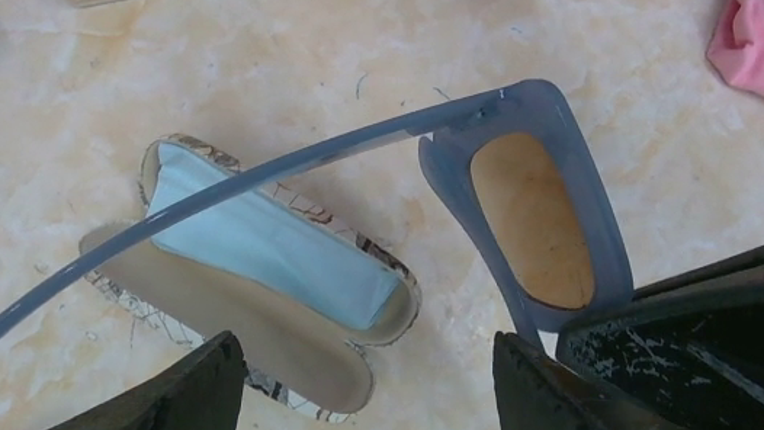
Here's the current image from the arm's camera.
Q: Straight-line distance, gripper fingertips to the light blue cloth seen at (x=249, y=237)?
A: I'd put it at 17.2 centimeters.
